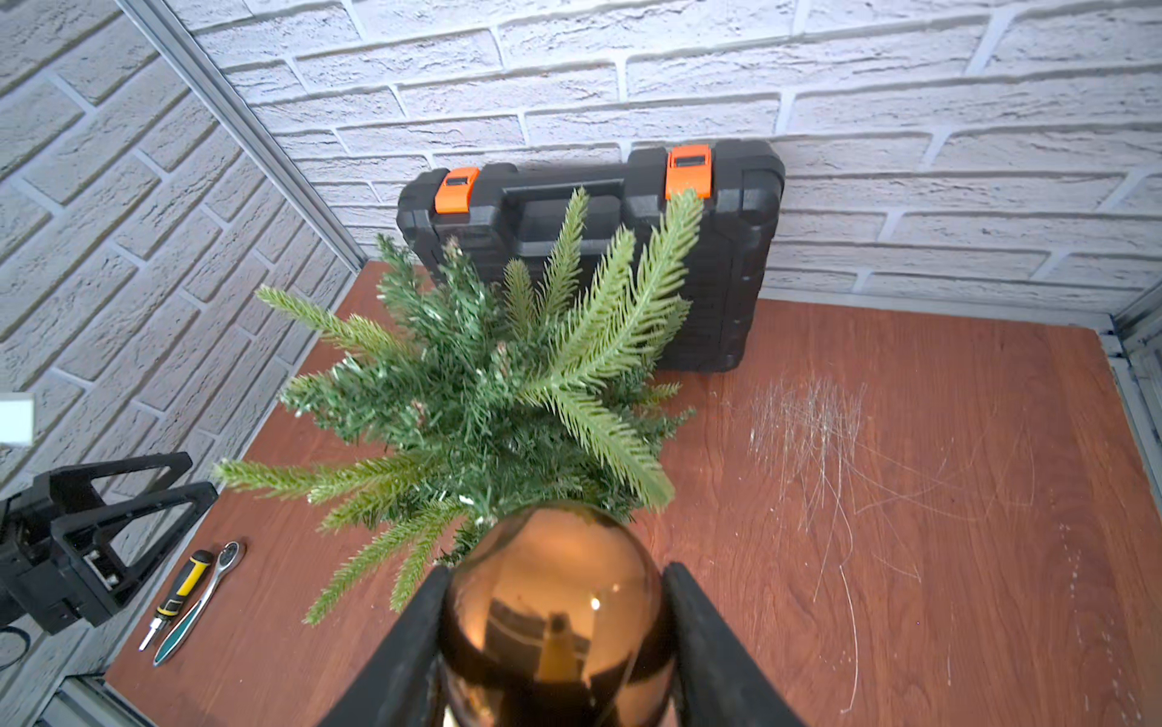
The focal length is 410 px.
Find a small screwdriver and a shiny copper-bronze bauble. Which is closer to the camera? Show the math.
Small screwdriver: pixel (200, 561), depth ≈ 57.6 cm
Shiny copper-bronze bauble: pixel (578, 664), depth ≈ 6.7 cm
Depths: 6.7 < 57.6
Closer to the camera: shiny copper-bronze bauble
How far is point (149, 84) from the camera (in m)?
0.574
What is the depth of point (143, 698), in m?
0.514
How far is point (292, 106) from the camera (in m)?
0.649
